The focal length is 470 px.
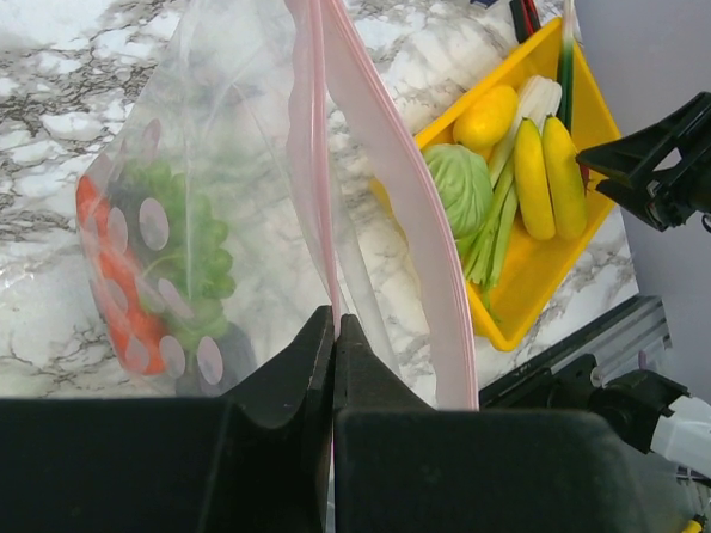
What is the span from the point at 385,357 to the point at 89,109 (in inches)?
13.85

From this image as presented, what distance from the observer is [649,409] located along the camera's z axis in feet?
1.610

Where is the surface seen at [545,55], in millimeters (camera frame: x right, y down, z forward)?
(243, -270, 595)

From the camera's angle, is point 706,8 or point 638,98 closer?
point 706,8

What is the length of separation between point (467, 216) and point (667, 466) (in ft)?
2.072

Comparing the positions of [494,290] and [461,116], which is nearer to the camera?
[461,116]

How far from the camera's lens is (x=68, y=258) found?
0.351m

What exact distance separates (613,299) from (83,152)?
2.378 ft

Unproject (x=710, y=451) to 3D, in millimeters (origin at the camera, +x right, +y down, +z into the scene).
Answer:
(346, 180, 452)

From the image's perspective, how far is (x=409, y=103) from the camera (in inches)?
20.98

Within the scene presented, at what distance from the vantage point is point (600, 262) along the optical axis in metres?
0.708

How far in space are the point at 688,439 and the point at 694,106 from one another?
0.322 m

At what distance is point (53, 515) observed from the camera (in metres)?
0.029

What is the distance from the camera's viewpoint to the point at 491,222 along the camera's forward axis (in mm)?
555

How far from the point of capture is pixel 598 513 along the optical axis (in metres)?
0.030

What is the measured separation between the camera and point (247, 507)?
0.045m

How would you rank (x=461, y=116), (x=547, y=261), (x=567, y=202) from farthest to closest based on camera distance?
(x=547, y=261), (x=567, y=202), (x=461, y=116)

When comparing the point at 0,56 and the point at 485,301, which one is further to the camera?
the point at 485,301

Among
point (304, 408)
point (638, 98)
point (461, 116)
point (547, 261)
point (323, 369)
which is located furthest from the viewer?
point (638, 98)

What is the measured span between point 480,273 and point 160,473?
54.7 centimetres

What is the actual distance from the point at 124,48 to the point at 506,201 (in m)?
0.427

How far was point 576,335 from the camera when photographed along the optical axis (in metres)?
0.671

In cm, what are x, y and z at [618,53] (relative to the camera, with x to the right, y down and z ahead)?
(40.5, -32.8, 71.3)
